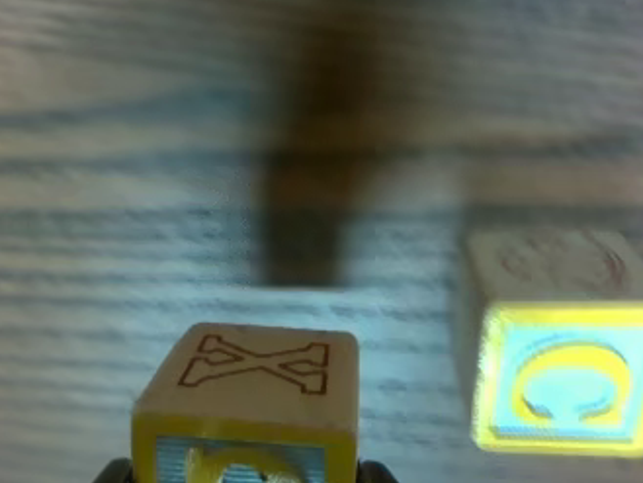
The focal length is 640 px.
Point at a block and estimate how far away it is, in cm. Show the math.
Location: (247, 403)
Edge pixels: (134, 458), (355, 472)
Size in the image = √((355 − 134)² + (472 − 458)²) = 221 px
Actual size ≈ 2.9 cm
Distance from the camera = focal length × actual size ÷ size in the image = 640 × 2.9 ÷ 221 = 8.4 cm
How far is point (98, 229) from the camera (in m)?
0.14
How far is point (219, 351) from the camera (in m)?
0.10
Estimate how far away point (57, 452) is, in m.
0.17
